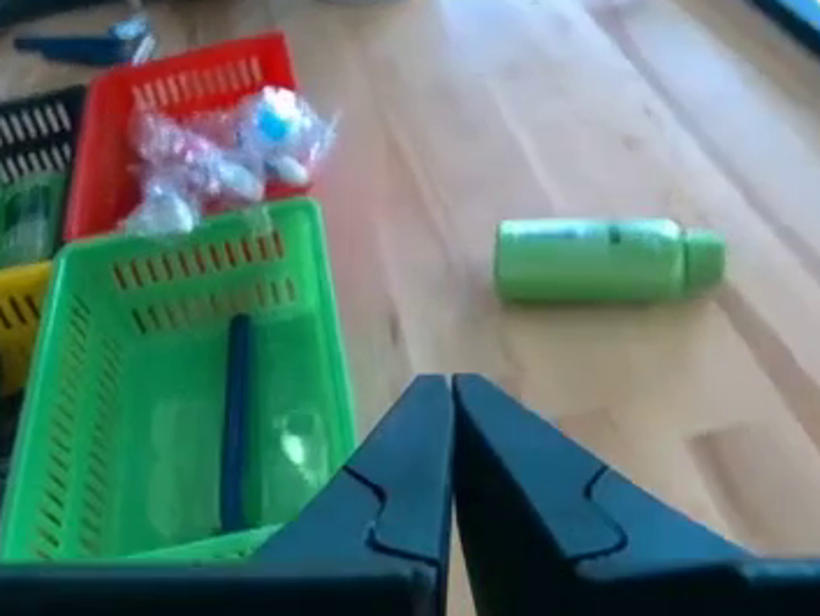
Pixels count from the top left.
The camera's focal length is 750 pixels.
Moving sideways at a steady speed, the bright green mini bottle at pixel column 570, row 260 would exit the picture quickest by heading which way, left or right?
Right.

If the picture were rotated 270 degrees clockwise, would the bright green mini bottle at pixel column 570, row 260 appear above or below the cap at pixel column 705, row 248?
Below.

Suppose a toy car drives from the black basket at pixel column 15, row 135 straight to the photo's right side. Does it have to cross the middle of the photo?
Yes.

